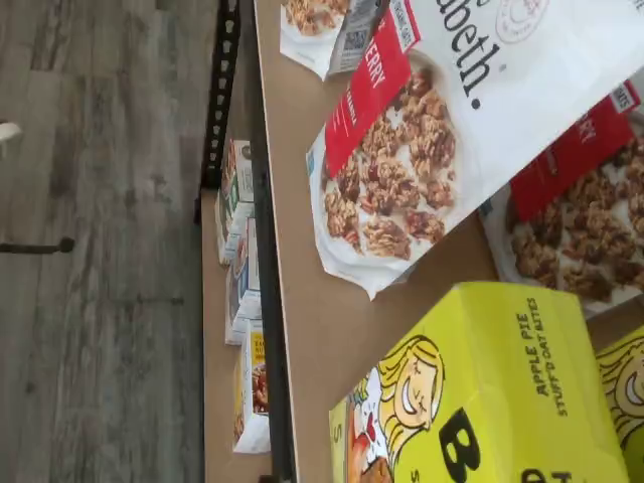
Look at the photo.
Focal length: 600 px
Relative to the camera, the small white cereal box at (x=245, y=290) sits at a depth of 34.6 inches.
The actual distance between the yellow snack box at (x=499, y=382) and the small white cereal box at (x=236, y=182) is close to 31.8 inches.
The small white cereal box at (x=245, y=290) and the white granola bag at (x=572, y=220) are 23.5 inches apart.
